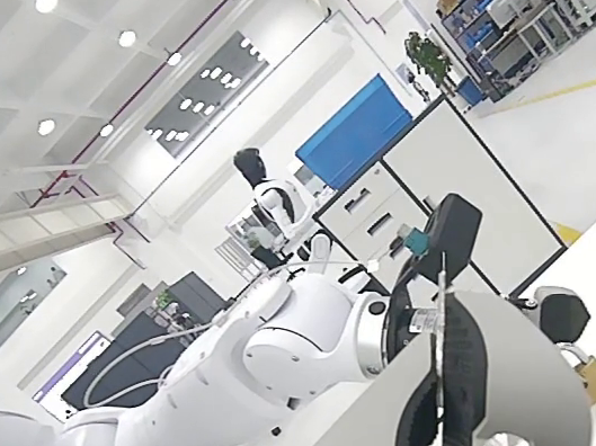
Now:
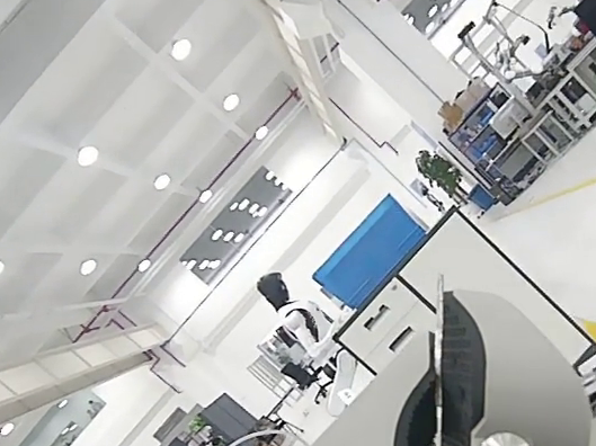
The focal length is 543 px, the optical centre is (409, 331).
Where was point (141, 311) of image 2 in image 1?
[103, 180]
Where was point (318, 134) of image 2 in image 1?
[300, 1]
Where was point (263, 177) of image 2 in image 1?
[237, 44]
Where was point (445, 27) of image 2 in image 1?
out of view
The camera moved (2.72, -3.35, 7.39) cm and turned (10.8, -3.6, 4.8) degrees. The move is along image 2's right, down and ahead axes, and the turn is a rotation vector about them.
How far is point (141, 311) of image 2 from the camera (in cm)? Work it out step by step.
Match in image 1: (103, 180)
Lens distortion: too large to triangulate
Depth by eye: about 712.8 cm
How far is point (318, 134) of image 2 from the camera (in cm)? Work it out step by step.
Match in image 1: (300, 1)
Lens distortion: too large to triangulate
Depth by eye: about 697.6 cm
